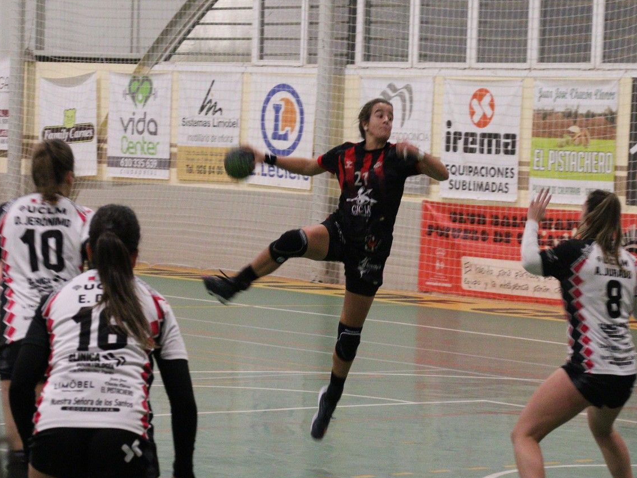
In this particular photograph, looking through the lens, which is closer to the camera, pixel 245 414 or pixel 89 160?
pixel 245 414

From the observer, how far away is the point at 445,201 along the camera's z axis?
2228 centimetres

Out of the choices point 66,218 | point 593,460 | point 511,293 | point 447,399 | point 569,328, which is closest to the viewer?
point 66,218

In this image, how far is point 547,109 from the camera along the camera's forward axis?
69.6 ft

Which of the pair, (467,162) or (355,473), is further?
(467,162)

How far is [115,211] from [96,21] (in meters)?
22.9

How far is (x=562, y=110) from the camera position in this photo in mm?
21049

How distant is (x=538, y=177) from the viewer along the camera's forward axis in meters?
21.3

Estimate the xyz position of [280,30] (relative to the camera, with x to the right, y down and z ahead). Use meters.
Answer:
(-0.70, -3.84, 24.32)

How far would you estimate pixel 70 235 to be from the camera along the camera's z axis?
6.16 m

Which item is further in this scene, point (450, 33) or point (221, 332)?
point (450, 33)

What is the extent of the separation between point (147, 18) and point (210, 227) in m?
4.45

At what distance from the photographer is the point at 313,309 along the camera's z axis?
63.0 ft

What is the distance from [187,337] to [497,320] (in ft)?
17.1

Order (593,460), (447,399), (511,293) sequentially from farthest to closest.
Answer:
(511,293) → (447,399) → (593,460)

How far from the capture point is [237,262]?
24.6m

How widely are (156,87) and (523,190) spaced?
7860 mm

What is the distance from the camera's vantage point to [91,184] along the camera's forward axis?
26306mm

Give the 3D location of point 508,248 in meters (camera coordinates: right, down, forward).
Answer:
(3.09, 0.16, 21.39)

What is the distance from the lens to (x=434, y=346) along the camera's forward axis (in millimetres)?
15671

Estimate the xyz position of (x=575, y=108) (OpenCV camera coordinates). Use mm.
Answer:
(4089, -2067, 20890)

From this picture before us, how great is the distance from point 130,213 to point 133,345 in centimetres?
47

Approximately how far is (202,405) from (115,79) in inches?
617
